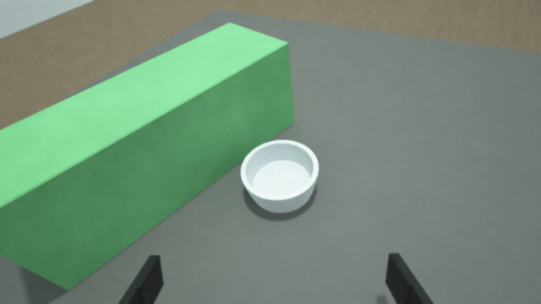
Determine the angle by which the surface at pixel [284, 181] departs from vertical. 90°
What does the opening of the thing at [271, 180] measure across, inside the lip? 44 millimetres
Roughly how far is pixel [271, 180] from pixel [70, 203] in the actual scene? 113 millimetres
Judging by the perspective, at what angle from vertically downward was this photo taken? 44°
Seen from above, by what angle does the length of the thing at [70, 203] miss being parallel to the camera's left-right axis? 43°
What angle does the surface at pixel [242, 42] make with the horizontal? 0°
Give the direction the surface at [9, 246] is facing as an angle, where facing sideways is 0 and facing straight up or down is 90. 0°
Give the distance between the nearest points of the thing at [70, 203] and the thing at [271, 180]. 15 millimetres
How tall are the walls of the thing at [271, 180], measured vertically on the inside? 15 millimetres
